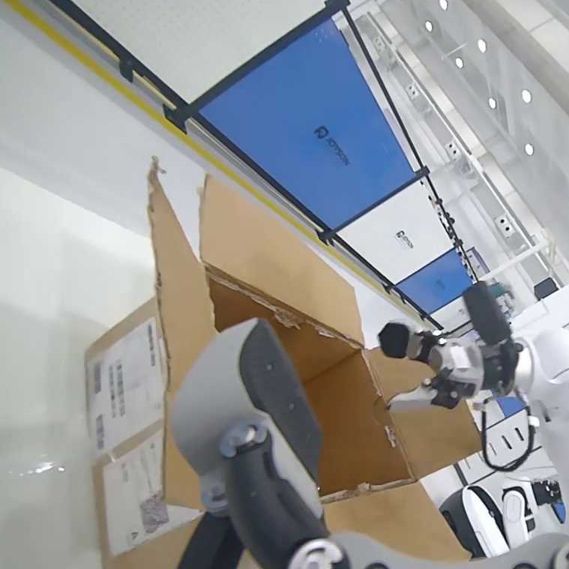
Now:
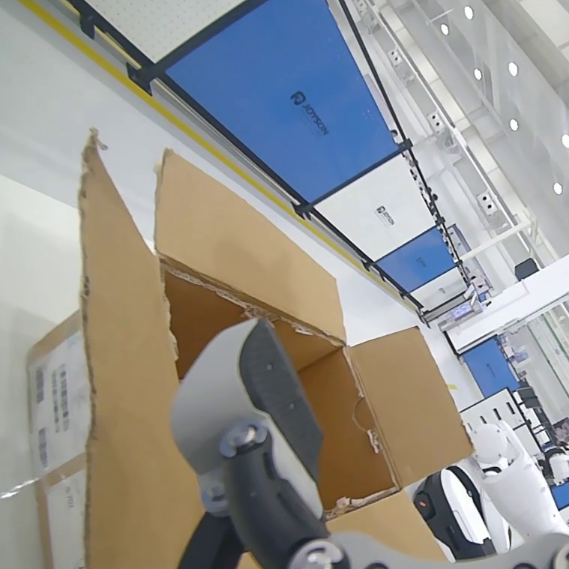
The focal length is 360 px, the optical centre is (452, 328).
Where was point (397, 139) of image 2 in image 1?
[415, 166]
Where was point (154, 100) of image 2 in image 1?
[188, 138]
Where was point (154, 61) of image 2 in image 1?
[189, 101]
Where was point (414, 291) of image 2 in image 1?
[433, 313]
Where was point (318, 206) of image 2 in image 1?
[340, 232]
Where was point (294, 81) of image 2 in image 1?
[317, 116]
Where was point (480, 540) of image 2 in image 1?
hidden
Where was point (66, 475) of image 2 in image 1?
[117, 456]
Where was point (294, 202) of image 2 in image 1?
[318, 229]
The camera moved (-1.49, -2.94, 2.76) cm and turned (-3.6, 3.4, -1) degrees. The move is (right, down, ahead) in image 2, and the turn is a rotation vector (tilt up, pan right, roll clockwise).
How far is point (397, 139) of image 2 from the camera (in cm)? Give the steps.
Same point in image 1: (415, 166)
Lens distortion: small
Corrected for the turn = (415, 166) rotated by (3.6, -3.4, 1) degrees = (395, 136)
Disparity in y = 136 - 139 = -3 px, too small to triangulate
Depth ≈ 286.0 cm
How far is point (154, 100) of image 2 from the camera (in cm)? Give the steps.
Same point in image 1: (188, 138)
Lens distortion: too large to triangulate
Depth ≈ 176.2 cm
